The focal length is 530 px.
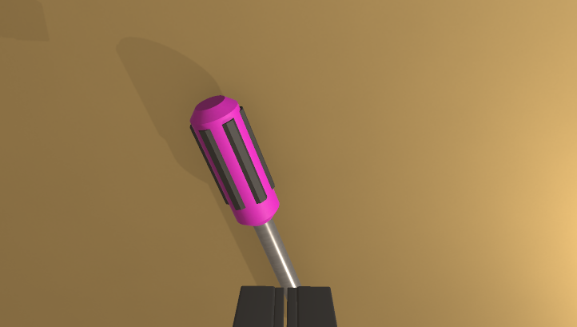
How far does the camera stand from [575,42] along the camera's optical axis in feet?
0.521

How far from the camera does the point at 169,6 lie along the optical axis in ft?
0.515

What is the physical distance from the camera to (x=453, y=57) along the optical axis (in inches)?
6.39

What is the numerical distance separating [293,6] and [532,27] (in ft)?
0.236

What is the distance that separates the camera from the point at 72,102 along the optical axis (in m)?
0.173

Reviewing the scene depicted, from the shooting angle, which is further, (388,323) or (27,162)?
(388,323)

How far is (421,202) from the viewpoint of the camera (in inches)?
7.43

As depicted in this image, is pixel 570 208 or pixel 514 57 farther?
pixel 570 208

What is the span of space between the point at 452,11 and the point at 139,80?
98 mm

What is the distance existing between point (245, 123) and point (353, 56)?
0.129 ft

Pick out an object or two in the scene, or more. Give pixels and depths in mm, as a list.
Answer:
- screwdriver (242, 176): 166 mm

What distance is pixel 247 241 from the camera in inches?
7.84

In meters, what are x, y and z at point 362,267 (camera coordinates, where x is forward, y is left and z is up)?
(0.204, -0.029, -0.040)

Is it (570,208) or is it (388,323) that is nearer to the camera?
(570,208)

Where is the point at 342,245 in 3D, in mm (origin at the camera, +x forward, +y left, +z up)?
(199, -20, -31)

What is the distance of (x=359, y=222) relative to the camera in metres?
0.194

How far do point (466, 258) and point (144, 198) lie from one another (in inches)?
4.81

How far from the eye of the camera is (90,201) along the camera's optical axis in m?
0.192
